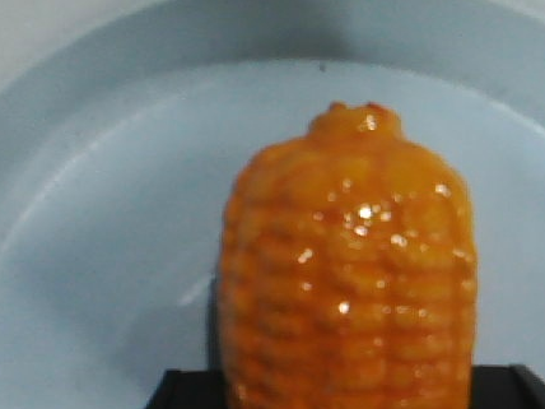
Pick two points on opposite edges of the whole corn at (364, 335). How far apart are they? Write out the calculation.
Real size: about 3.9 cm
Edges: (220, 335), (473, 335)
Apparent size = 473 - 220 = 253 px
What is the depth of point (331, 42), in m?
0.12
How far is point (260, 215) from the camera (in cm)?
9.1
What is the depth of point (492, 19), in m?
0.12
